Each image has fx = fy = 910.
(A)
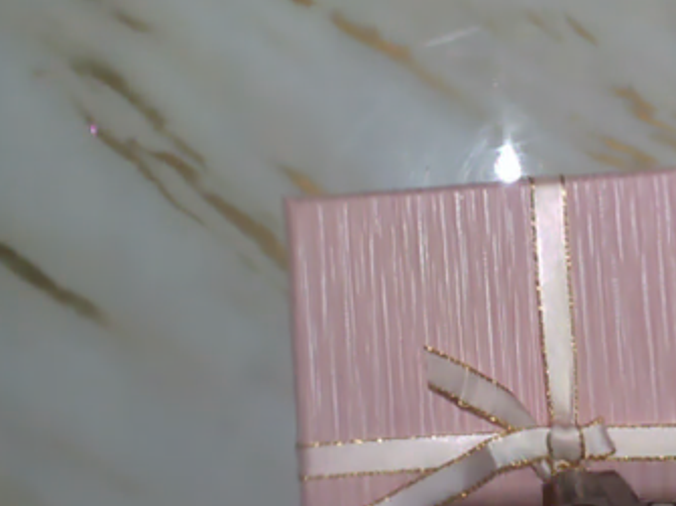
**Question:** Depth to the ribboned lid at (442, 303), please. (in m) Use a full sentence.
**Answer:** From the viewpoint of this photo, the ribboned lid at (442, 303) is 0.247 meters away.

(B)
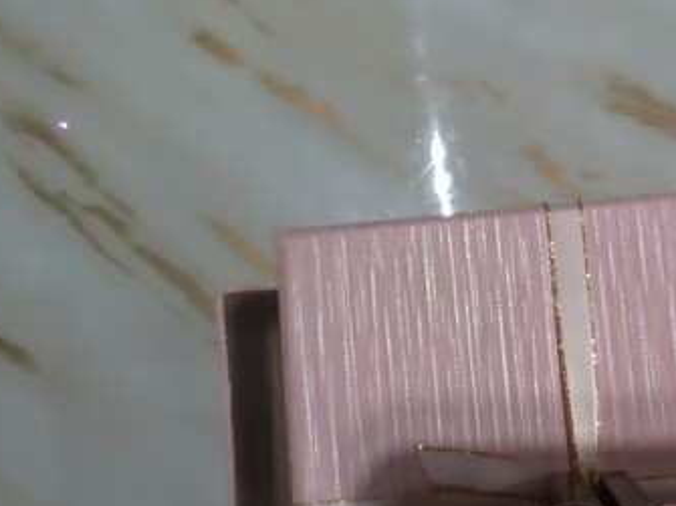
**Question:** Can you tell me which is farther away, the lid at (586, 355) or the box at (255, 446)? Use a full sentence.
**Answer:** Of the lid at (586, 355) and the box at (255, 446), the one with the larger depth is the box.

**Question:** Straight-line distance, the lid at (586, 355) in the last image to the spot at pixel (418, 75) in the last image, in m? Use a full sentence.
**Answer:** The spot at pixel (418, 75) in the last image lies at a distance from the lid at (586, 355) in the last image of about 0.205 meters.

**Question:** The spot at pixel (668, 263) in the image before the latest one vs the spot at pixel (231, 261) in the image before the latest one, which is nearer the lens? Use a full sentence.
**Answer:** For the spot at pixel (668, 263) in the image before the latest one versus the spot at pixel (231, 261) in the image before the latest one, closer to the camera is the spot at pixel (668, 263) in the image before the latest one.

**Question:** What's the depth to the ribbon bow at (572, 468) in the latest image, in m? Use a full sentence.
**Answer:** Seen from the camera, the ribbon bow at (572, 468) in the latest image lies at a depth of 0.165 meters.

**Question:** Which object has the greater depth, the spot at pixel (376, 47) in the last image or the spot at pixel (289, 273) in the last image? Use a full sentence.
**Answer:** Of the spot at pixel (376, 47) in the last image and the spot at pixel (289, 273) in the last image, the more remote from the camera is the spot at pixel (376, 47) in the last image.

